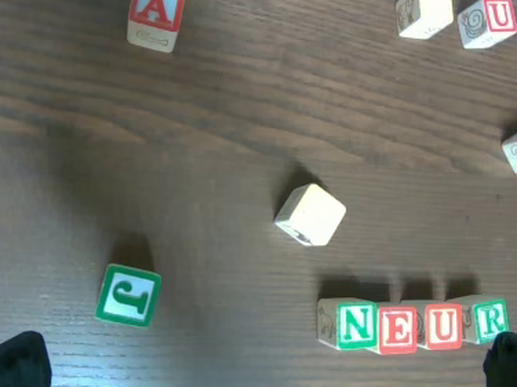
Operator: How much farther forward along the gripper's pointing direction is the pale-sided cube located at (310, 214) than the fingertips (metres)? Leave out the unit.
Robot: 0.183
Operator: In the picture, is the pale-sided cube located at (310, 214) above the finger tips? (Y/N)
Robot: Y
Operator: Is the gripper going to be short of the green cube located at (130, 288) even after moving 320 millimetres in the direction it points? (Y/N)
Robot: N
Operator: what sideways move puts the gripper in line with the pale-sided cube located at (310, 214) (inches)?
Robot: right: 1.2
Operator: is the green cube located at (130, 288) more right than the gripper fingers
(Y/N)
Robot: N
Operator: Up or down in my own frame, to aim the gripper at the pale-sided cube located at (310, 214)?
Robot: down
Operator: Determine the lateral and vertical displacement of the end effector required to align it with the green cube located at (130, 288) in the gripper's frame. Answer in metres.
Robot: left: 0.074; down: 0.081
